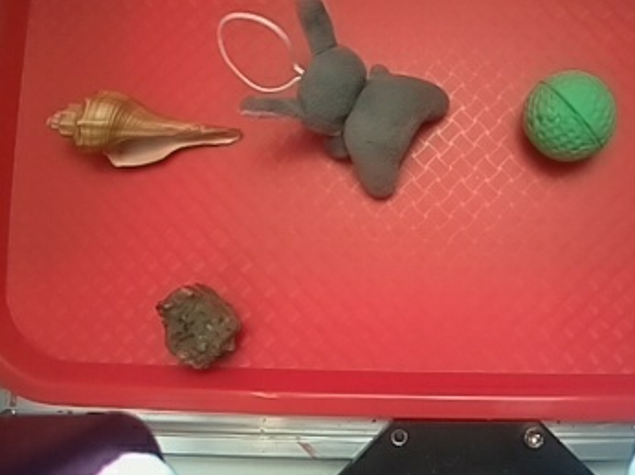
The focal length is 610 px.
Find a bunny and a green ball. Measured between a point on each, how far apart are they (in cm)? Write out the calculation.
Bunny: at (355, 109), depth ≈ 29.6 cm
Green ball: at (569, 116), depth ≈ 28.8 cm
Offset in the image plane ≈ 10.3 cm
Depth offset = 29.6 - 28.8 = 0.8 cm
Straight-line distance = √(offset in the image plane² + depth offset²) = √(10.3² + 0.8²) = 10.3 cm
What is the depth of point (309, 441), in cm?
30.3
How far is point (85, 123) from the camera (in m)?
0.294
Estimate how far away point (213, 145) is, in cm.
31.4
